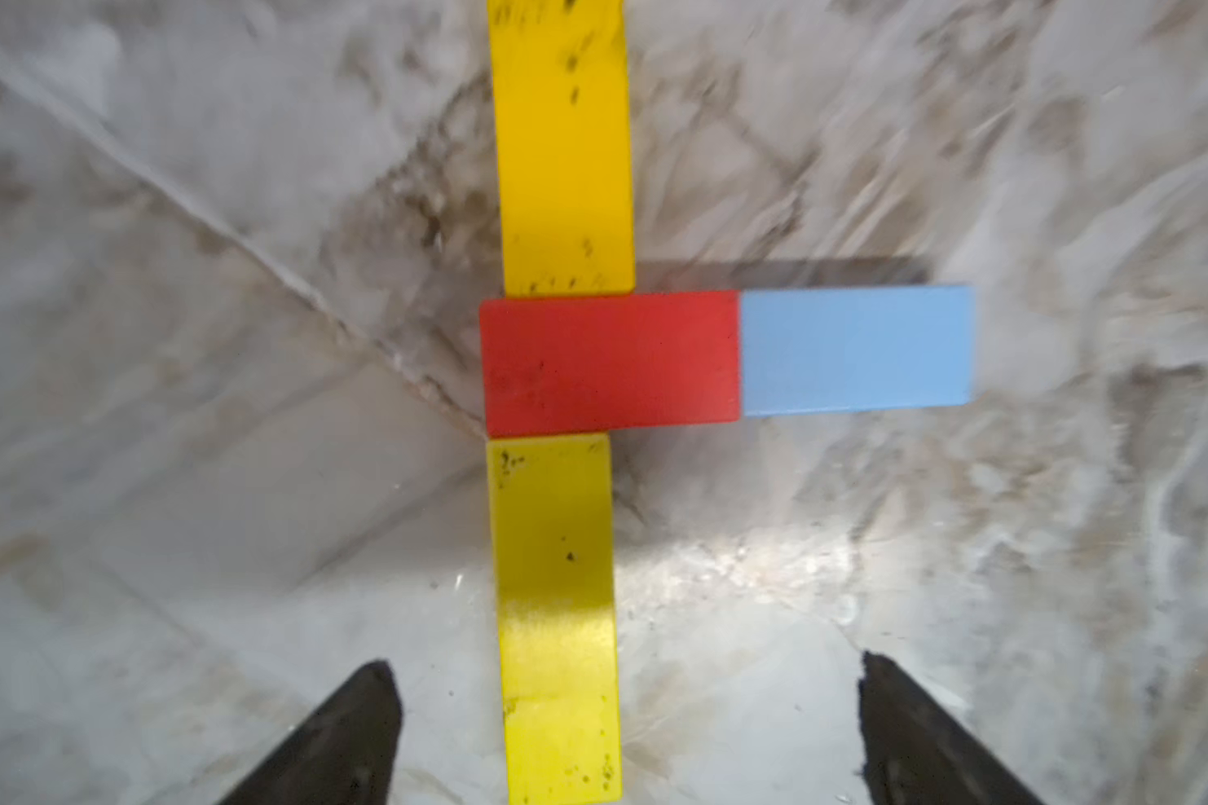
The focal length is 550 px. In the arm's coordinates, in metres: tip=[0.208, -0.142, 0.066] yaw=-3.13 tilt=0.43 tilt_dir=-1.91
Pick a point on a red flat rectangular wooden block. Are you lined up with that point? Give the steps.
Red flat rectangular wooden block: at (610, 362)
Going straight down, the gripper lands at: (600, 580)
Error right in the image ≈ 0.003 m
Error up in the image ≈ 0.051 m
Image right, in the arm's axes = (cos(yaw), sin(yaw)) = (cos(-3.13), sin(-3.13)) = (-1.000, -0.012)
Image up, in the arm's axes = (-sin(yaw), cos(yaw)) = (0.012, -1.000)
Move = error right * image right + error up * image up = 0.003 * (-1.000, -0.012) + 0.051 * (0.012, -1.000) = (-0.002, -0.051) m
Goal = tip + move = (0.208, -0.142) + (-0.002, -0.051) = (0.206, -0.193) m
Length of the move = sqrt((-0.002)^2 + (-0.051)^2) = 0.051 m
Lined up (within 0.02 m)? 0.051 >= 0.02, so no
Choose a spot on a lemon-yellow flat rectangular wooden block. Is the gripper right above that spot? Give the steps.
Lemon-yellow flat rectangular wooden block: at (557, 623)
Going straight down, the gripper lands at: (600, 580)
Error right in the image ≈ -0.010 m
Error up in the image ≈ -0.010 m
Image right, in the arm's axes = (cos(yaw), sin(yaw)) = (cos(-3.13), sin(-3.13)) = (-1.000, -0.012)
Image up, in the arm's axes = (-sin(yaw), cos(yaw)) = (0.012, -1.000)
Move = error right * image right + error up * image up = -0.010 * (-1.000, -0.012) + (-0.010) * (0.012, -1.000) = (0.010, 0.010) m
Goal = tip + move = (0.208, -0.142) + (0.010, 0.010) = (0.218, -0.132) m
Length of the move = sqrt(0.010^2 + 0.010^2) = 0.014 m
Lined up (within 0.02 m)? 0.014 < 0.02, so yes
